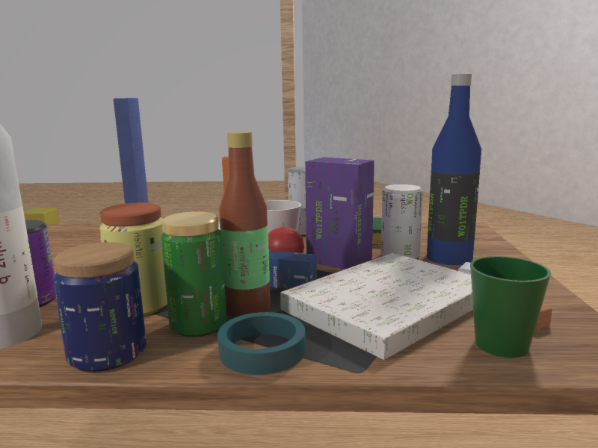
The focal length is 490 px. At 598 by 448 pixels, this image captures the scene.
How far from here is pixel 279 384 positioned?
476 millimetres

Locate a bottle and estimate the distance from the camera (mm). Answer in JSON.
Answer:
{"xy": [244, 232], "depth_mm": 586}

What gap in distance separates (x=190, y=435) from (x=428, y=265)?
0.92 m

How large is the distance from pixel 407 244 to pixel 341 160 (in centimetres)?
17.6

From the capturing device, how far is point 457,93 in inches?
29.53

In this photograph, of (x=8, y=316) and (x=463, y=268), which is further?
(x=463, y=268)

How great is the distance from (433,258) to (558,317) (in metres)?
0.24

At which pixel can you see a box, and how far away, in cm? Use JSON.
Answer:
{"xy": [339, 210], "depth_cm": 76.5}

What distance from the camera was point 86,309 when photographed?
0.48 m

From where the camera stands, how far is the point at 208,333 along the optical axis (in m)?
0.57

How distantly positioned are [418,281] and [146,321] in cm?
36.1

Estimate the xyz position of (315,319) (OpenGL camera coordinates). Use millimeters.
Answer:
(19, -115, -588)

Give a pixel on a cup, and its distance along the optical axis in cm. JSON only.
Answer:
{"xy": [507, 303], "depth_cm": 49.3}

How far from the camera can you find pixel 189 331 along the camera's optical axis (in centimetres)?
56.2

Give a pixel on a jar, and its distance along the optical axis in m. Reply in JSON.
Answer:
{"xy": [99, 305], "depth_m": 0.481}

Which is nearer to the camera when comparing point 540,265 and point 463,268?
point 540,265

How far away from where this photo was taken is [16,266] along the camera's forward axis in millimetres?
552

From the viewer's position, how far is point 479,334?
530 millimetres

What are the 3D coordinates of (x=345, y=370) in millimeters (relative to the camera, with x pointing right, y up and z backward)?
(48, -150, -497)

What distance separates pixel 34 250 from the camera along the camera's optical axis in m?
0.64

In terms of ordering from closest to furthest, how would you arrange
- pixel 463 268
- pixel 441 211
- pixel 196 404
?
pixel 196 404 < pixel 463 268 < pixel 441 211
